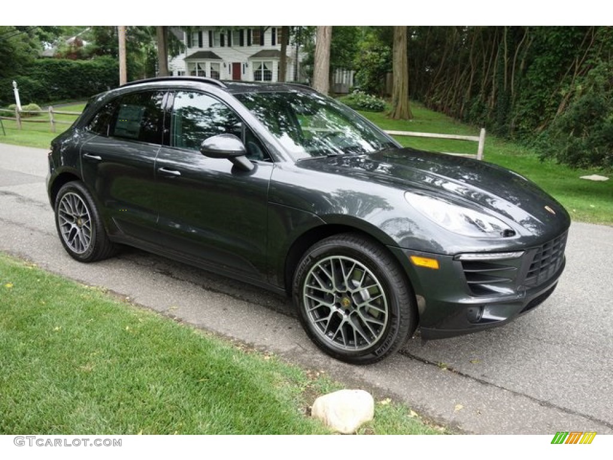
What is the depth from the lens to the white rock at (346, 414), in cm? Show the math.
Edges: (310, 411), (374, 411)
Real span across the view ≈ 32.3 cm
Apparent span = 374 - 310 = 64 px
Focal length ≈ 520 px
Distance = focal length × real span / apparent span = 520 × 32.3 / 64 = 262.4 cm
